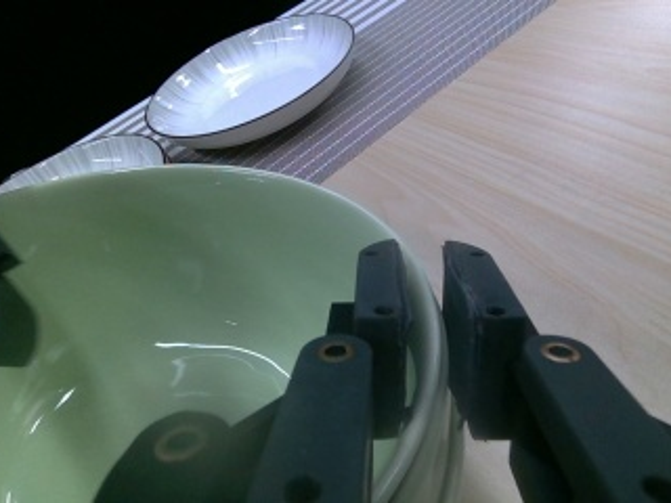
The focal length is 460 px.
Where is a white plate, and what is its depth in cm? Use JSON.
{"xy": [258, 78], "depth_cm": 42.9}
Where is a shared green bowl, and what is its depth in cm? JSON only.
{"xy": [183, 275], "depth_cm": 17.4}
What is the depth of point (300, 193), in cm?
14.6
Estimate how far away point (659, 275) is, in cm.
18.6
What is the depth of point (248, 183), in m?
0.154
